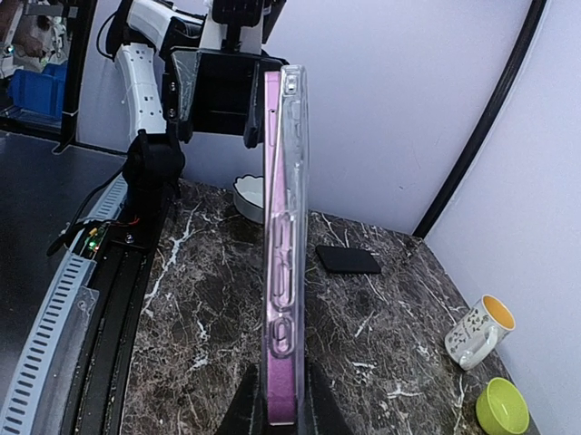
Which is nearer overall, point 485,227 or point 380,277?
point 380,277

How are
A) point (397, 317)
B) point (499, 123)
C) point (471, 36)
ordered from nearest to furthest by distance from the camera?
point (397, 317)
point (471, 36)
point (499, 123)

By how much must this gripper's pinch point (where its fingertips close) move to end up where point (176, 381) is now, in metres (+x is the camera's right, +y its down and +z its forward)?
(-0.117, 0.131, 0.206)

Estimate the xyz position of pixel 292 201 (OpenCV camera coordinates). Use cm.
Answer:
(0.3, -0.5, 9.1)

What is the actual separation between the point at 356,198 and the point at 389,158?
142 mm

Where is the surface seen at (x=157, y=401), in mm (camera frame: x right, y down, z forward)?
(-131, 194, 271)

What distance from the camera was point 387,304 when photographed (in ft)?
1.82

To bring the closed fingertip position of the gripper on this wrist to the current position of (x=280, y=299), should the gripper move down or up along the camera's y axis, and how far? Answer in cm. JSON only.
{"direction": "up", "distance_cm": 3.1}

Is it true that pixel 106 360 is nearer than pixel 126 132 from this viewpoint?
Yes

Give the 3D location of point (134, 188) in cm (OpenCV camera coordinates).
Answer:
(-23.3, -4.6, 45.5)

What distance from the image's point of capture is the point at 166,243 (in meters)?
0.48

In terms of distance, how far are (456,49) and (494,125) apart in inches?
9.68

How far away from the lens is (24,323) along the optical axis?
0.861 feet

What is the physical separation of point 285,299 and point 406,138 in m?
0.78

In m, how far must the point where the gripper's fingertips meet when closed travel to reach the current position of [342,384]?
0.34

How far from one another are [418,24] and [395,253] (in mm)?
566

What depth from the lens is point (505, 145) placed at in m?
0.67

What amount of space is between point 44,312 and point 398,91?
0.81m

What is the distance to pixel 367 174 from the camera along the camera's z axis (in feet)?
2.60

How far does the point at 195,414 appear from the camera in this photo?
27.6 cm

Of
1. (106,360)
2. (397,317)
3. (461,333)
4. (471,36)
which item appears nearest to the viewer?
(106,360)

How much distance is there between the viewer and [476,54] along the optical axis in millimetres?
635

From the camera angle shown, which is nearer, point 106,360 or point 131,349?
point 106,360

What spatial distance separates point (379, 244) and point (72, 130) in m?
0.79

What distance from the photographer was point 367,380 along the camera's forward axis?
0.39 m

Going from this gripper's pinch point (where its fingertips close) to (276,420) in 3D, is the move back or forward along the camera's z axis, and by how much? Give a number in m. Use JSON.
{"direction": "back", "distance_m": 0.031}

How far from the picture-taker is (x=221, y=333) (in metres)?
0.38
